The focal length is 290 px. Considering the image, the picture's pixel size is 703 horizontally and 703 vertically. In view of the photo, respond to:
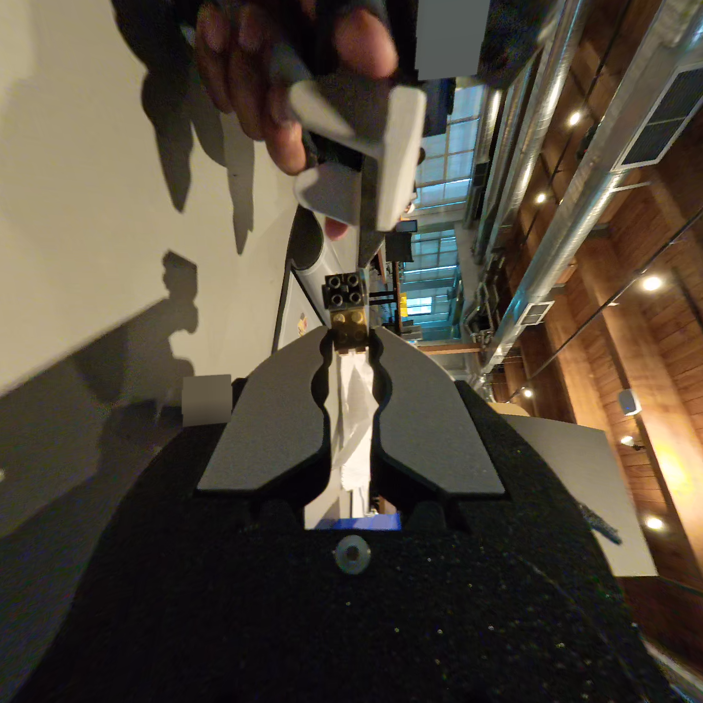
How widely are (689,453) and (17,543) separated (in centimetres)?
420.5

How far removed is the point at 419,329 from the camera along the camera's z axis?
14.833 ft

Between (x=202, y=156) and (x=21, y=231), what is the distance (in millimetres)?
119

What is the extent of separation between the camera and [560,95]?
13.755 ft

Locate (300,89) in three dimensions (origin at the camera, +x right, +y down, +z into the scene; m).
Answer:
(-0.022, -0.114, 0.128)

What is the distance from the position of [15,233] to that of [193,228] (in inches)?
3.33

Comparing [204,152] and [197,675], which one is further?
[204,152]

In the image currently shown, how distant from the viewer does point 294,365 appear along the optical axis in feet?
0.329

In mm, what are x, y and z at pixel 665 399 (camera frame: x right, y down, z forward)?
(3080, 469, 2897)

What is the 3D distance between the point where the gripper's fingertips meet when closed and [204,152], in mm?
147

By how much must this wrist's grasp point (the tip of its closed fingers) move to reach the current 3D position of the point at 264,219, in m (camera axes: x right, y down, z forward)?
(-0.074, -0.102, 0.107)

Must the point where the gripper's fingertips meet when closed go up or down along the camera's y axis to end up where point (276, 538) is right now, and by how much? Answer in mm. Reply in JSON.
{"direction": "down", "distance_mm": 42}

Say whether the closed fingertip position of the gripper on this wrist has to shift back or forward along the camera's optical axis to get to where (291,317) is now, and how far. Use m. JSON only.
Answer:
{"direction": "forward", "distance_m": 0.140}

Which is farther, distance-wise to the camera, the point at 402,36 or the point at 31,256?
the point at 402,36

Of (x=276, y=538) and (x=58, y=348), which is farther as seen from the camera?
(x=58, y=348)

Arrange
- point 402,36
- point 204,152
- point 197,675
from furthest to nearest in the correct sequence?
point 204,152
point 402,36
point 197,675

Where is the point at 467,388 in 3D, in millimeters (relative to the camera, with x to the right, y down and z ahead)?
(37, 12, 93)

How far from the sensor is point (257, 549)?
5.0 centimetres

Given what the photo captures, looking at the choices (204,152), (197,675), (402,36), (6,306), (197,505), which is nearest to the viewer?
(197,675)

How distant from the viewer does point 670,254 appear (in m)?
2.860

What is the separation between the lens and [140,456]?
12.6 cm

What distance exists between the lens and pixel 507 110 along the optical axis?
4.879 metres

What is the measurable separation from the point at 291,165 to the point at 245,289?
0.286 feet

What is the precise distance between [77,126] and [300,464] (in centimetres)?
14.7

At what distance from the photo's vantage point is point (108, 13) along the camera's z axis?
4.89 inches

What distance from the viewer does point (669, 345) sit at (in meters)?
2.961

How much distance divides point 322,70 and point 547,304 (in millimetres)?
4910
